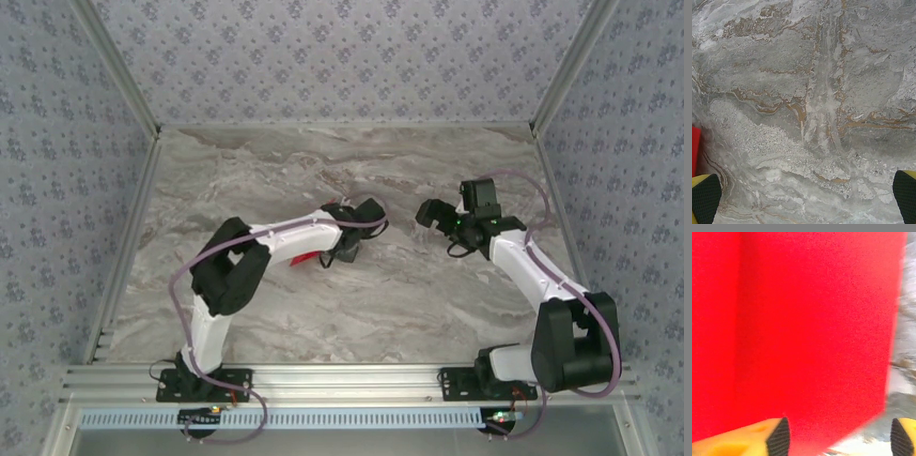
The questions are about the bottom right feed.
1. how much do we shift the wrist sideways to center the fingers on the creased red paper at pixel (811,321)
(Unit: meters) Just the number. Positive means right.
-0.015
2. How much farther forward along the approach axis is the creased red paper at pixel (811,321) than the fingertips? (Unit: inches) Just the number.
1.7
